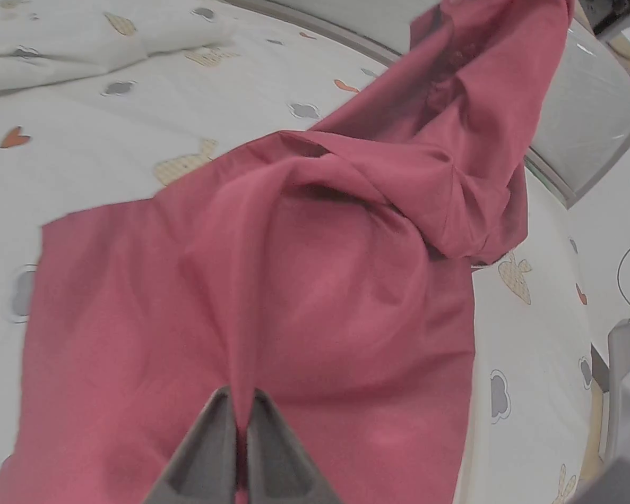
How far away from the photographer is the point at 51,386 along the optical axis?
0.296 ft

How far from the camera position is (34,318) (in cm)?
10.4

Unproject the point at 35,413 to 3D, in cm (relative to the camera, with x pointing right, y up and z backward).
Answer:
(-13.6, -8.8, -8.1)

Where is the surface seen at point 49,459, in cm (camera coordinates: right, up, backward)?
(-11.8, -10.4, -7.1)

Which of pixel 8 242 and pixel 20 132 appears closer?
pixel 8 242

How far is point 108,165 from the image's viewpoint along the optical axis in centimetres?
18.4

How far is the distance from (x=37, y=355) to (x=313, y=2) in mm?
853

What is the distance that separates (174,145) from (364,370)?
0.237 m

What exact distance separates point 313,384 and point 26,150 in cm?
31.2

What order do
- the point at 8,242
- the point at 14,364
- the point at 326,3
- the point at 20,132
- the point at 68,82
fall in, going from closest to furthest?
the point at 14,364
the point at 8,242
the point at 20,132
the point at 68,82
the point at 326,3

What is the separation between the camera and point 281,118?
0.301 meters

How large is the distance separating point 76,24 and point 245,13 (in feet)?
1.629

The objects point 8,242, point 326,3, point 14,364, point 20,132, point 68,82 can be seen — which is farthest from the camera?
point 326,3

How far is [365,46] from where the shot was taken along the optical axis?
1.934 feet

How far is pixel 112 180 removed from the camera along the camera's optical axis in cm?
17.9

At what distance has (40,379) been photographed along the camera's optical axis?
0.293 feet

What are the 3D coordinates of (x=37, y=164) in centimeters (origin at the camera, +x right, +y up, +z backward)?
(-23.9, 8.1, -15.6)

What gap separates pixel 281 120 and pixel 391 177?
198 millimetres

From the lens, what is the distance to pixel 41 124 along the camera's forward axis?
176 mm

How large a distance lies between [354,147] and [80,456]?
215mm

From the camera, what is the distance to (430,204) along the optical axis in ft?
0.533

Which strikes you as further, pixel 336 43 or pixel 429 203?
pixel 336 43

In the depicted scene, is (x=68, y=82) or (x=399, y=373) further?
(x=68, y=82)
